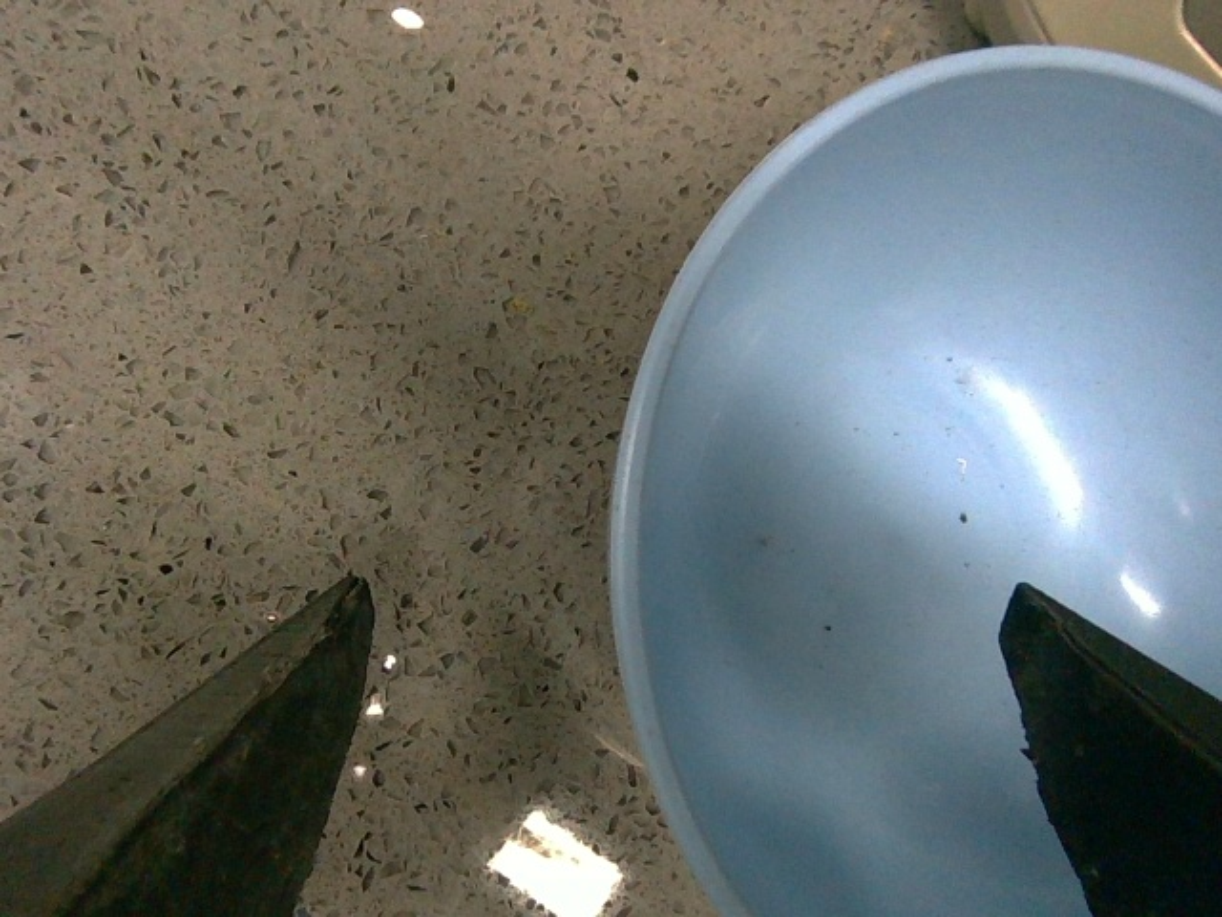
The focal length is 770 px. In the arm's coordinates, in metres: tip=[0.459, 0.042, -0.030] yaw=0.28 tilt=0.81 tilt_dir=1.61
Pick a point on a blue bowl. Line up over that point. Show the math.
Blue bowl: at (930, 381)
Where the gripper would land: (614, 623)
Error right in the image ~ 0.059 m
Error up in the image ~ 0.047 m
Image right, in the arm's axes = (cos(yaw), sin(yaw)) = (cos(0.28), sin(0.28)) = (0.961, 0.276)
Image up, in the arm's axes = (-sin(yaw), cos(yaw)) = (-0.276, 0.961)
Move = error right * image right + error up * image up = 0.059 * (0.961, 0.276) + 0.047 * (-0.276, 0.961) = (0.044, 0.061) m
Target = tip + move = (0.459, 0.042) + (0.044, 0.061) = (0.503, 0.103) m
Length of the move = sqrt(0.044**2 + 0.061**2) = 0.075 m
Lined up already (within 0.02 m)? 0.075 >= 0.02, so no
